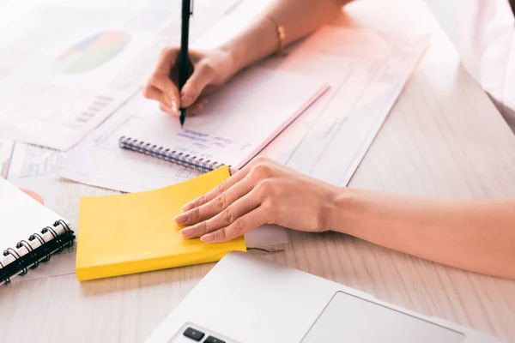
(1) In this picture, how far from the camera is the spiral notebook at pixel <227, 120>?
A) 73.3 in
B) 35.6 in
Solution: B
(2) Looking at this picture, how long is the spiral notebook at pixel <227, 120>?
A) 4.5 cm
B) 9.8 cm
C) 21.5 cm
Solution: C
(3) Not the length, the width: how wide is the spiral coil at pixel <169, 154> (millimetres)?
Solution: 11 mm
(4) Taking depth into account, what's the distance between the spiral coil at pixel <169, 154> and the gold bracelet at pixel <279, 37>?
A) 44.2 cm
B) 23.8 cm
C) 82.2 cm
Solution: B
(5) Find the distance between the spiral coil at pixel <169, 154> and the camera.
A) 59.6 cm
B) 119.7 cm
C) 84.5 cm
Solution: C
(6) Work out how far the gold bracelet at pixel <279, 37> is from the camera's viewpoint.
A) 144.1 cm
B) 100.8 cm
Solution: B
